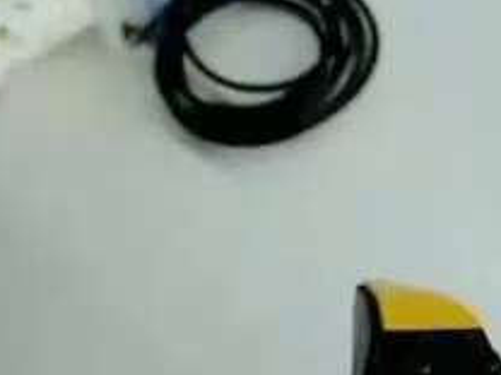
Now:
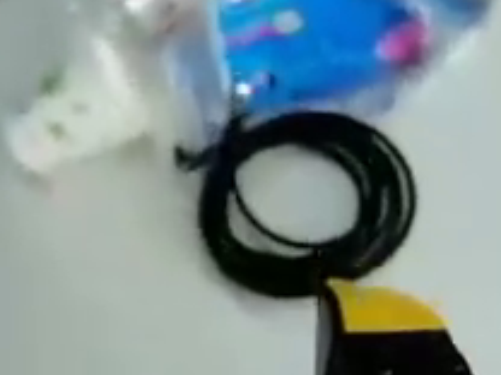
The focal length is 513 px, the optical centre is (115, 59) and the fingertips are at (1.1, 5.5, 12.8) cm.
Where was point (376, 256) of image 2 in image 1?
[346, 90]
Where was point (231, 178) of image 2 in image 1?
[183, 42]
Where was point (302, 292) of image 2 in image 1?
[272, 138]
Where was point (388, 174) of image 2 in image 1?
[345, 10]
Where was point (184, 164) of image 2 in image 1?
[132, 37]
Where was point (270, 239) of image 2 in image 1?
[231, 89]
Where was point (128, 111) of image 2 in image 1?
[71, 5]
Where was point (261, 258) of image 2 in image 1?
[224, 110]
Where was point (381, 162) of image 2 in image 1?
[336, 2]
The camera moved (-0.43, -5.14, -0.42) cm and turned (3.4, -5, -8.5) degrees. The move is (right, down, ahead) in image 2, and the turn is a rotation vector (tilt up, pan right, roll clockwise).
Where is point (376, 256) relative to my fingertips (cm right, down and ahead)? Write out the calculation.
In image 1: (346, 90)
Lens distortion: too large to triangulate
Depth by eye ~ 20.3 cm
Right of the camera ~ 12.1 cm
Down from the camera ~ 9.2 cm
From the fingertips = (right, down, depth) - fingertips = (12.1, 9.2, 20.3) - (1.1, 5.5, 12.8) = (11.0, 3.7, 7.5) cm
Between the fingers? no
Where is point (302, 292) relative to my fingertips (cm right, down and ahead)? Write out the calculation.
In image 1: (272, 138)
Lens distortion: too large to triangulate
Depth by eye ~ 20.9 cm
Right of the camera ~ 8.7 cm
Down from the camera ~ 10.8 cm
From the fingertips = (right, down, depth) - fingertips = (8.7, 10.8, 20.9) - (1.1, 5.5, 12.8) = (7.6, 5.3, 8.1) cm
Between the fingers? no
